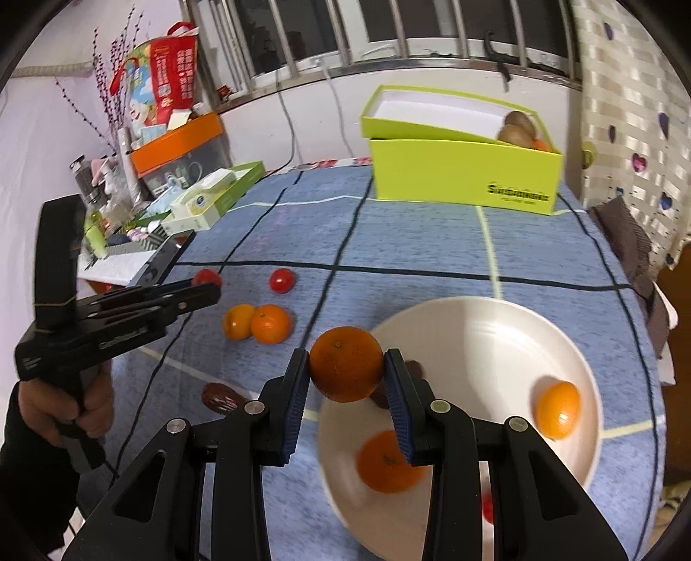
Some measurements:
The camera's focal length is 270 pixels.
(1) How far is the spot at pixel (456, 364) from where the picture was taken? A rough figure will do. Say it as you would aloud.
Solution: eighteen centimetres
(2) What's the spatial distance between the spot at pixel (515, 235) and the spot at pixel (495, 252)? A rough figure will do. Say it as you would aloud.
Solution: five centimetres
(3) Is the distance from the camera to the spot at pixel (515, 235) greater than the distance to the spot at pixel (534, 279)? Yes or no?
Solution: yes
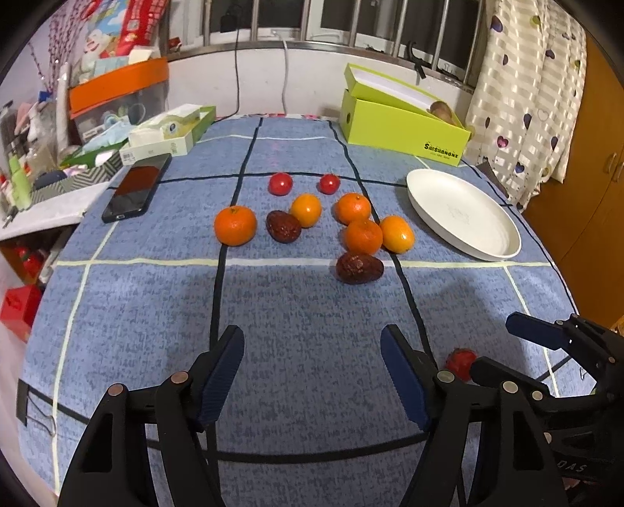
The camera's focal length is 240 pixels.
(4) How far is the spot at pixel (369, 167) from where the picture was taken? A rough figure will do. Say it as you would aloud.
Solution: thirty-five centimetres
(5) What's the spatial distance between the spot at pixel (334, 348) and the spot at pixel (194, 79)? A rough figure will do. Say it as you would aloud.
Solution: seventy-seven centimetres
(6) Is the distance from the camera to the spot at pixel (334, 348) greater than the distance to the spot at pixel (194, 79)? Yes or no?
Solution: no
